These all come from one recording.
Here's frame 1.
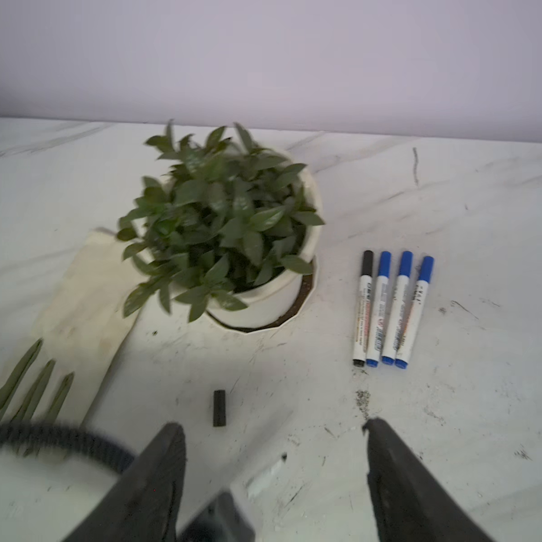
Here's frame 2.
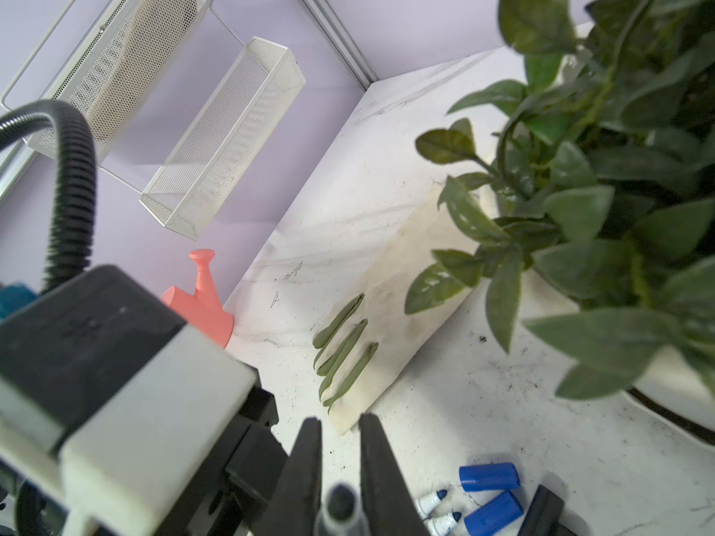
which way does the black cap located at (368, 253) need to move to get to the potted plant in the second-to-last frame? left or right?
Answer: left
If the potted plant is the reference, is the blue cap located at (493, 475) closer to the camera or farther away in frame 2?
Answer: farther
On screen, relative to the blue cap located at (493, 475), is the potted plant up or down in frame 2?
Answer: up
